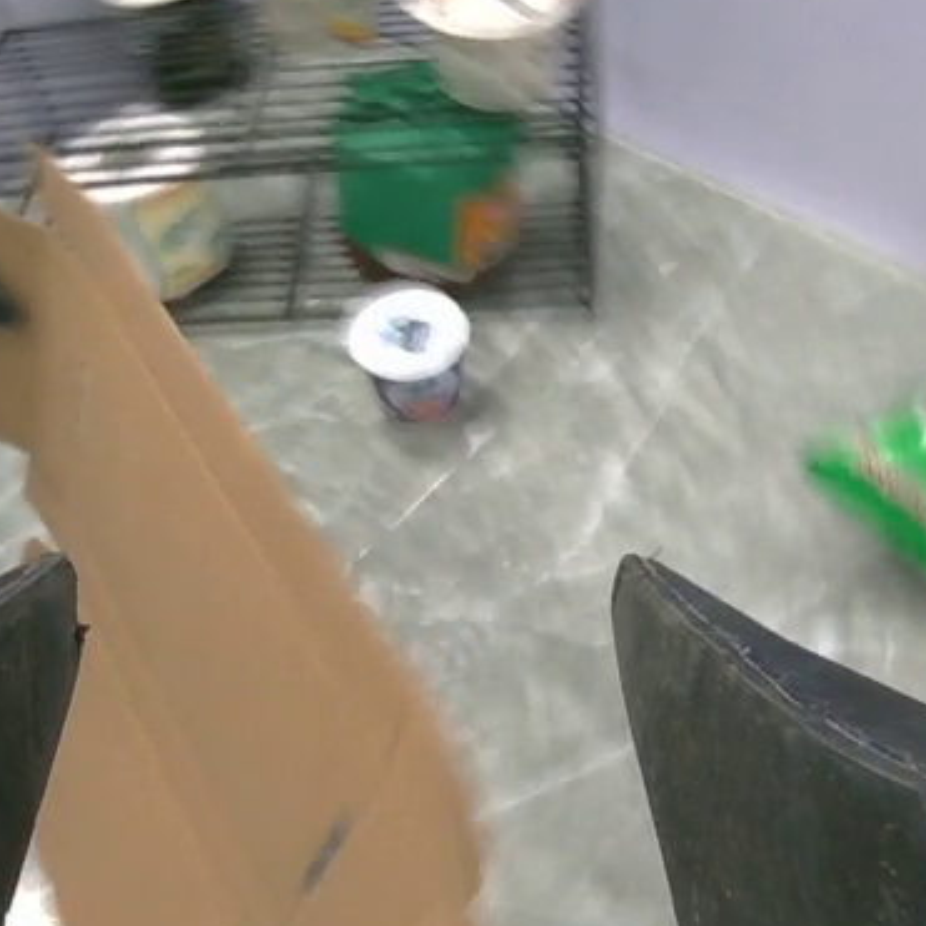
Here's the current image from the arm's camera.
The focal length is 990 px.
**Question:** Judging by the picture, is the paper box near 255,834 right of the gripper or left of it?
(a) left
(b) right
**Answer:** (a)

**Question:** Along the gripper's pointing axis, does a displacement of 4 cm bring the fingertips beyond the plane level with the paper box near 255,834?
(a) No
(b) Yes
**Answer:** (b)

